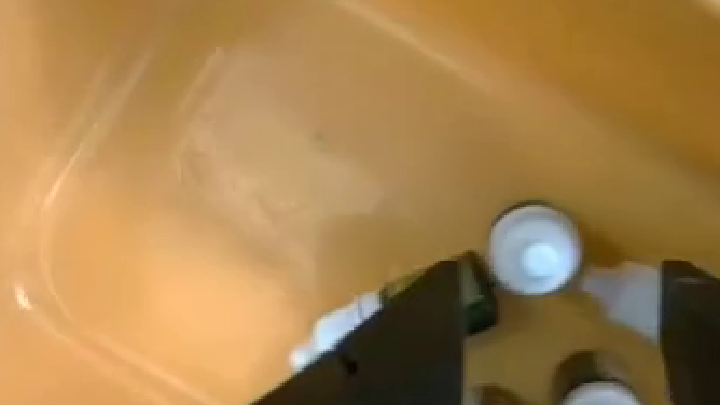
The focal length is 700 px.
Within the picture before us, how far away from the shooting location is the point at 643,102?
0.449 ft

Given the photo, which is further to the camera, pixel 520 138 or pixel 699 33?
pixel 520 138

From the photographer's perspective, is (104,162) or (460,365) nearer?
(460,365)

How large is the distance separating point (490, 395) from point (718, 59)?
0.098m

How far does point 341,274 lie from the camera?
0.177m

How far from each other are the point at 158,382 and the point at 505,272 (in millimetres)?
98

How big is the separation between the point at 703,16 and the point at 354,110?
0.318 ft

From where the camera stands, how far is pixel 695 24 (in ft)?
0.313

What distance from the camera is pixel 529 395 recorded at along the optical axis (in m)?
0.169

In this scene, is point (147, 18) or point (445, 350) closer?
point (445, 350)

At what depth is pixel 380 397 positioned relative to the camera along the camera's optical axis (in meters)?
0.066

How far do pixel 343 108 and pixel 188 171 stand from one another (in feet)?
0.136

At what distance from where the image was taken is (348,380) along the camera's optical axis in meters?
0.070

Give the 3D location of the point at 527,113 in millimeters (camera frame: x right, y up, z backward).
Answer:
(41, 22, -165)

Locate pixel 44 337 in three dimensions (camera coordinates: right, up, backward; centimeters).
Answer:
(-7.5, -3.2, -18.9)

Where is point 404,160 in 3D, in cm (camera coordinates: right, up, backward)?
(1.1, 1.0, -17.2)

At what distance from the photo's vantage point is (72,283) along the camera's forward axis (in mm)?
190

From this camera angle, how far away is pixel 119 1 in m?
0.174

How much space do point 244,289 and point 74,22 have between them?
0.073m

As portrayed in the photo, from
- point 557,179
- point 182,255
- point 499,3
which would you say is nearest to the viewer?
point 499,3

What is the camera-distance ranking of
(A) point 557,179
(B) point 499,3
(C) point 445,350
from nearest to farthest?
(C) point 445,350 < (B) point 499,3 < (A) point 557,179

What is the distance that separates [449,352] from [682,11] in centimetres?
5.9

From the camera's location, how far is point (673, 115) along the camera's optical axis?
0.134 m
